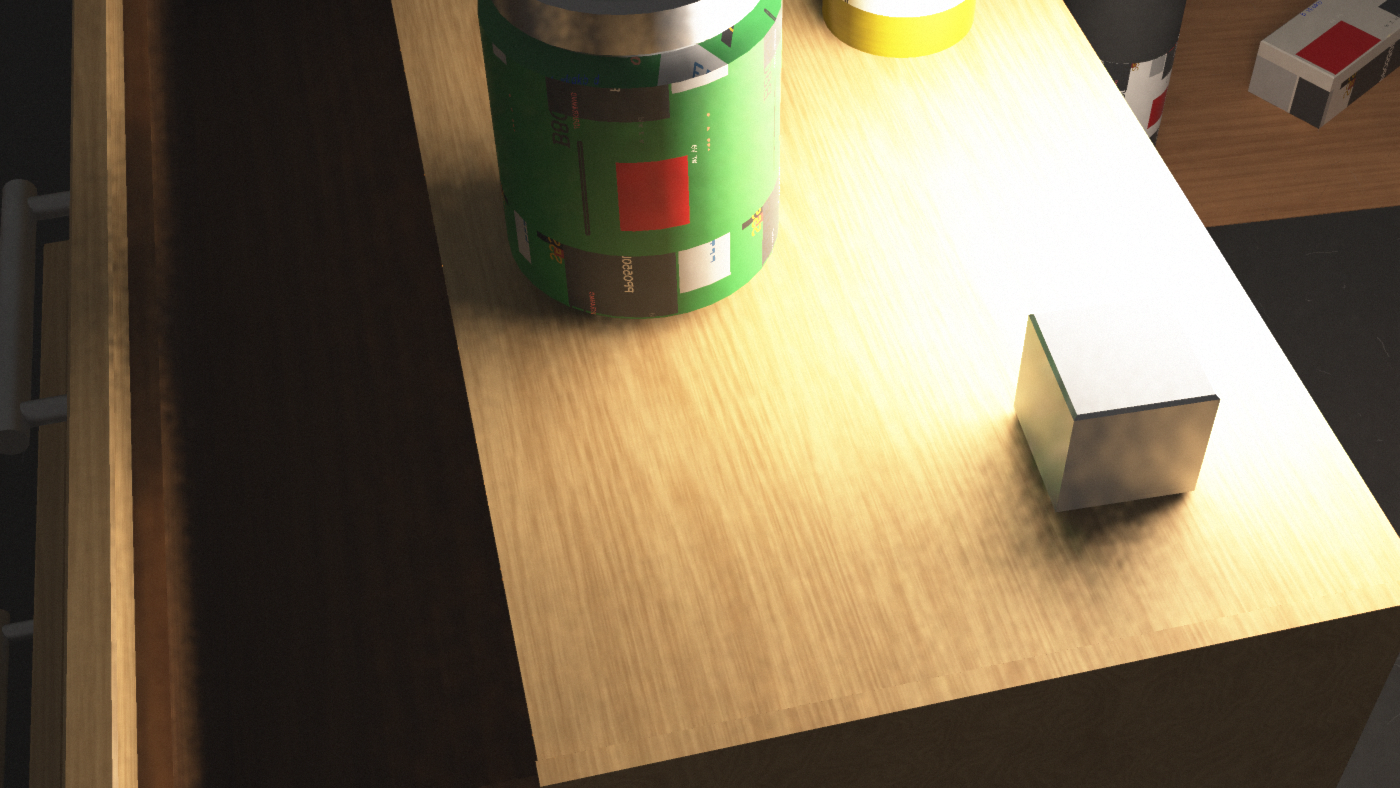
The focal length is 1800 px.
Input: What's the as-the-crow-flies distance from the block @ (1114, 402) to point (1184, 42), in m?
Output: 0.752
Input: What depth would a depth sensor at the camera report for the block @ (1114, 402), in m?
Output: 0.402
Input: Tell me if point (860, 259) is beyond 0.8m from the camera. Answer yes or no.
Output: No
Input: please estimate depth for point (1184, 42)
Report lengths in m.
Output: 1.093
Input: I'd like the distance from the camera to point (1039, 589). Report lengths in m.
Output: 0.409
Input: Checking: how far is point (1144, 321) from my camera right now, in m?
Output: 0.419
